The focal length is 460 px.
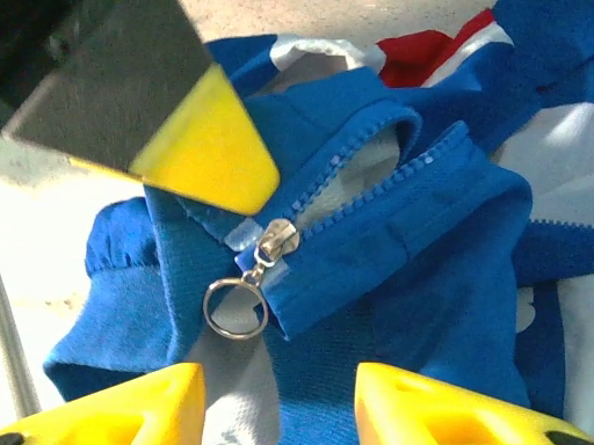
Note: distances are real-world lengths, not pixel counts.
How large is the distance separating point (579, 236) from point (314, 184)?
0.181m

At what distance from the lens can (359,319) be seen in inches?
6.74

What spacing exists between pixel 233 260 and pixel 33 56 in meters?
0.080

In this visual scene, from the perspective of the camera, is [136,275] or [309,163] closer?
[309,163]

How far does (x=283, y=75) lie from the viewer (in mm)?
324

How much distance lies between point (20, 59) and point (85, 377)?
160 mm

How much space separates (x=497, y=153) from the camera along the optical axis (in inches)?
12.45

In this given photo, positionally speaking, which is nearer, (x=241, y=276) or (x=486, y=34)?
(x=241, y=276)

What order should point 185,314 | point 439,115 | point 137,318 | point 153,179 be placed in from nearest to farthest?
point 153,179 → point 185,314 → point 137,318 → point 439,115

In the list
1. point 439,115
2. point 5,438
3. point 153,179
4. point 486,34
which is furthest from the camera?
point 486,34

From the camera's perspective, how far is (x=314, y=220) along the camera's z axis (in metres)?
0.136

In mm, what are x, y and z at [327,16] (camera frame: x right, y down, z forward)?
(31, -206, 453)

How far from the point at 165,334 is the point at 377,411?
0.480ft

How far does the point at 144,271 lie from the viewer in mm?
219

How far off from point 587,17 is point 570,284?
241mm

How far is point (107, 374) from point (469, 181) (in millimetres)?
187

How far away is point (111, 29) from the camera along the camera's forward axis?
11.3 cm

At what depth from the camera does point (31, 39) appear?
0.119m

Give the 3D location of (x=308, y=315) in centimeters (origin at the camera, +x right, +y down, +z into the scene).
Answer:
(0.3, 2.7, 13.3)

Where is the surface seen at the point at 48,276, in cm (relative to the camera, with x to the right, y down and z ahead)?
(-16.6, 3.6, 29.3)

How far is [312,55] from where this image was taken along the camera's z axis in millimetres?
304

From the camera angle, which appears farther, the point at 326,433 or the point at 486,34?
the point at 486,34

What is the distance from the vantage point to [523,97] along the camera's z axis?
331mm
